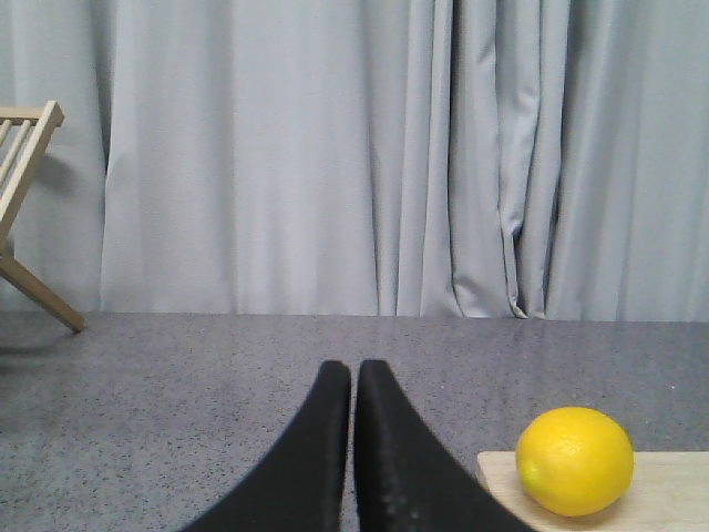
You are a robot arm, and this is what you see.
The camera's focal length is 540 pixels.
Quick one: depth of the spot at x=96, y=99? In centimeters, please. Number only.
68.3
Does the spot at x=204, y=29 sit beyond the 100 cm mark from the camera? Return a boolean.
False
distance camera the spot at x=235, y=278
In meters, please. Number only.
0.746
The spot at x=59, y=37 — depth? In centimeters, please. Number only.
65.3
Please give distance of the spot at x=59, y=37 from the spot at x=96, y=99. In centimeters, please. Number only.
7.8
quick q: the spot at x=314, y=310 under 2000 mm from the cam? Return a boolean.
True
